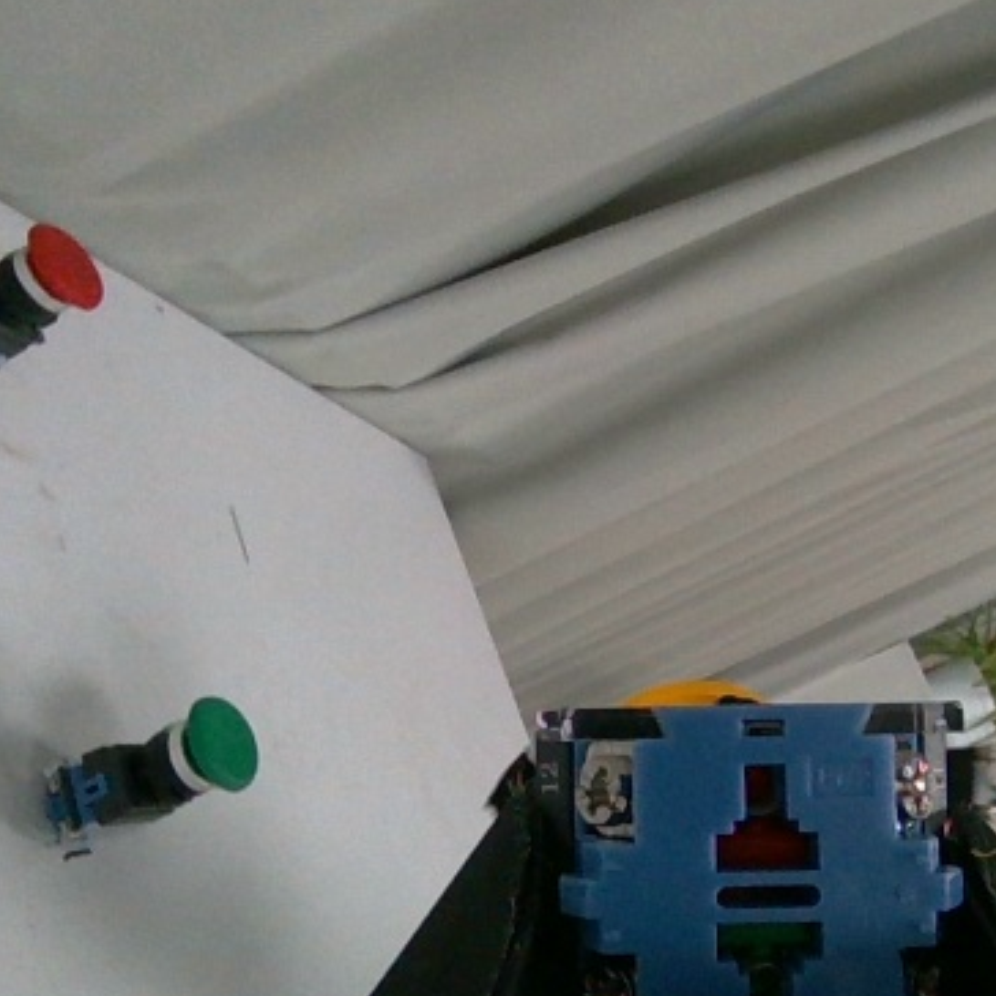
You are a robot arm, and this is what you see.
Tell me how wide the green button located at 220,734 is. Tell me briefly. 0.027 metres wide.
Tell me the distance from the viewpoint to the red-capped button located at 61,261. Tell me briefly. Around 0.445 metres.
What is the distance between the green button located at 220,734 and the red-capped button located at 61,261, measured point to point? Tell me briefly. Roughly 0.208 metres.
